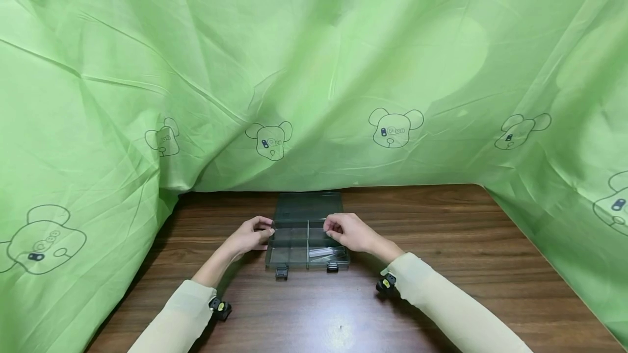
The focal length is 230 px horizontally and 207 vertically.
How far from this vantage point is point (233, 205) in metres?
0.710

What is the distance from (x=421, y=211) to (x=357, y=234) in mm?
291

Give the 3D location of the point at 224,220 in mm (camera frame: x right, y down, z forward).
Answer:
(-266, 144, 669)

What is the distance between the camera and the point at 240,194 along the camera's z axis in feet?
2.450

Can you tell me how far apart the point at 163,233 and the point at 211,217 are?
0.132 meters

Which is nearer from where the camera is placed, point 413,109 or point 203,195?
point 413,109

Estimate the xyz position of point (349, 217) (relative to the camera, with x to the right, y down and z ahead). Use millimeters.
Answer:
(75, 104, 513)

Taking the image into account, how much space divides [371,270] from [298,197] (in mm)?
315

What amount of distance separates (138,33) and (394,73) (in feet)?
1.574

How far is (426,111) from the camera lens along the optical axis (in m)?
0.503

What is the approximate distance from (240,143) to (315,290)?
423mm

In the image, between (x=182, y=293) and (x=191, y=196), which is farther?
(x=191, y=196)

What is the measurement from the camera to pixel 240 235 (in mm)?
506

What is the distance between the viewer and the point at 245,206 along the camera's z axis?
2.308ft

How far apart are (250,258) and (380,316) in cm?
32.4

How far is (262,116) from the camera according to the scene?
49.8 cm

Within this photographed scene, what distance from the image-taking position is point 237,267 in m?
0.554

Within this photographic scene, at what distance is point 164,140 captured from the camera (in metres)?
0.575

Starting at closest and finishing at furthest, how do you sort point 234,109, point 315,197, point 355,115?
point 234,109, point 355,115, point 315,197

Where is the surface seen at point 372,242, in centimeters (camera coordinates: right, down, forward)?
(11.6, 15.2, 46.7)

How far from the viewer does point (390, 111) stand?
51.4cm

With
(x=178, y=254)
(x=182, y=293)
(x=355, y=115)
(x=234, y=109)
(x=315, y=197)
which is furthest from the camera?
(x=315, y=197)
